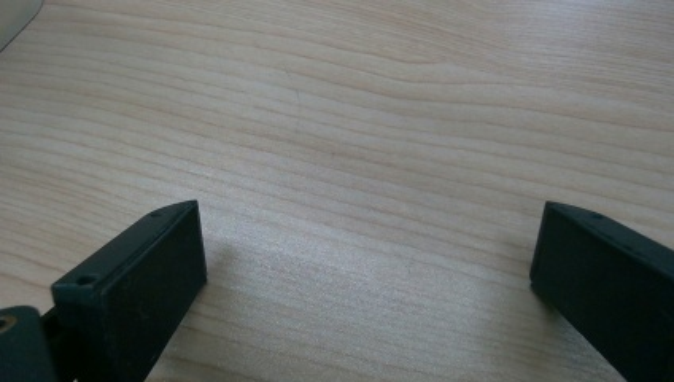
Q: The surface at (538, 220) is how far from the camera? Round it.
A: 11 cm
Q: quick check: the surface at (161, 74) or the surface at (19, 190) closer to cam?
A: the surface at (19, 190)
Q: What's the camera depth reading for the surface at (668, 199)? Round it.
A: 11 cm
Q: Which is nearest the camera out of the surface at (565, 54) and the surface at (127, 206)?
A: the surface at (127, 206)
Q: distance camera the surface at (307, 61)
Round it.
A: 14 cm
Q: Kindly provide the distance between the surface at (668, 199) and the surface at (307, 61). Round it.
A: 14 cm
